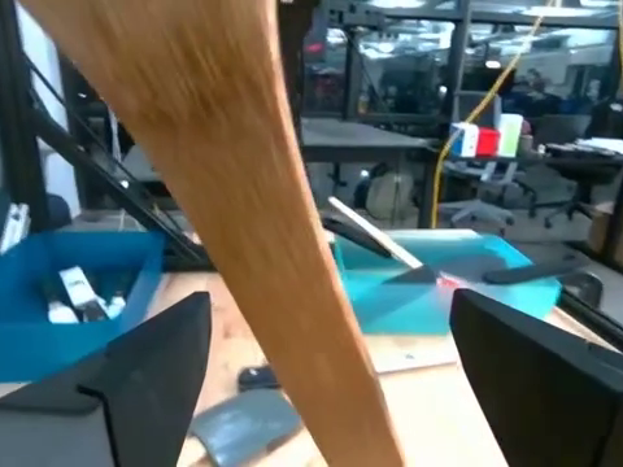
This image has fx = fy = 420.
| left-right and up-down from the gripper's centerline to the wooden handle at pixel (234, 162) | left by 22 mm, up by 41 mm |
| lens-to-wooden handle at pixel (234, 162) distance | 72 mm |
